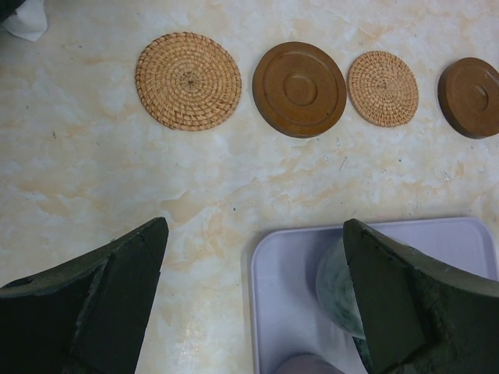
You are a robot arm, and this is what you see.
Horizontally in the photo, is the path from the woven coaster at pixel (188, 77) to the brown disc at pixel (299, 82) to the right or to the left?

right

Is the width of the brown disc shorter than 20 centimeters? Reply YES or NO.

YES

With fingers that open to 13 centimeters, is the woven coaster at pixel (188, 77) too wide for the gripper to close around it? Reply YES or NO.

NO

